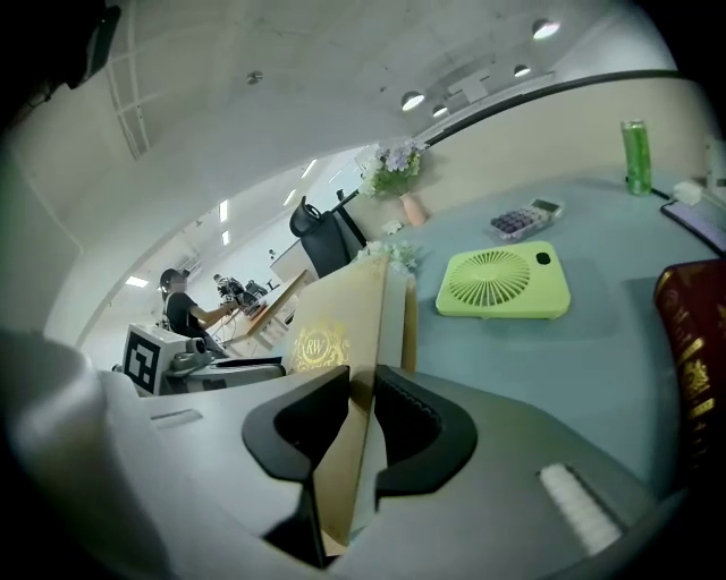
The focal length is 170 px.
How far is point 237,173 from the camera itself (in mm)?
1771

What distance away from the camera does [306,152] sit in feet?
8.091

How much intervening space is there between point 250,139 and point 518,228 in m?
3.139

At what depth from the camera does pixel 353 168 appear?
4.663m

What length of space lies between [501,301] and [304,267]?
1586mm

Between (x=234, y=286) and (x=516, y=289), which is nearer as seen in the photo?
(x=516, y=289)

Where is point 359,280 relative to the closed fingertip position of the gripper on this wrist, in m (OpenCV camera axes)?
(0.002, -0.055, 0.034)

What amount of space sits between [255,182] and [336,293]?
112.85 inches

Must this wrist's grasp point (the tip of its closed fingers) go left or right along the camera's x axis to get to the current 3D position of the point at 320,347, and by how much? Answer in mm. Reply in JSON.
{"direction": "left", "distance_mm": 30}

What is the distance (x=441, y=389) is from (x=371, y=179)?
0.620 meters

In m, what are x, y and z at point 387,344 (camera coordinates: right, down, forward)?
(0.016, 0.045, 0.118)

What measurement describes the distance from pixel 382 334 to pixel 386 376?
33 millimetres

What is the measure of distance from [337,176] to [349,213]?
5132 mm

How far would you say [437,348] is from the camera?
20.4cm

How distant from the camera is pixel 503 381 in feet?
0.414

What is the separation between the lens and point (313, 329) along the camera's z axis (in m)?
0.148

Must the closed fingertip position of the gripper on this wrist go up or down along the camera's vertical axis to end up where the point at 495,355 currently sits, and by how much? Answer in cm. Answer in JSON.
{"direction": "down", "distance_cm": 2.6}

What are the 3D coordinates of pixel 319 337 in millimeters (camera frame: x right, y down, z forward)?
(-39, 47, 141)

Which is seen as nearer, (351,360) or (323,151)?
(351,360)

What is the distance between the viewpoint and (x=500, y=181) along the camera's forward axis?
42.2cm

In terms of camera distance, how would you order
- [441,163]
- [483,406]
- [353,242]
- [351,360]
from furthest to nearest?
[353,242] > [441,163] > [351,360] > [483,406]

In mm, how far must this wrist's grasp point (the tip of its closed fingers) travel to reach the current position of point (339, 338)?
27

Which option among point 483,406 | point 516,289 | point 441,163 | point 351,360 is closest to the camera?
point 483,406

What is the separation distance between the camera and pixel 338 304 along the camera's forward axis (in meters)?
0.142

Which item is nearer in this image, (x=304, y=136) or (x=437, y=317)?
(x=437, y=317)

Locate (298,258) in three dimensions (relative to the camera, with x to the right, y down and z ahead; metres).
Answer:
(-0.612, -0.218, 1.519)

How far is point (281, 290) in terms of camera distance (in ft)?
4.760
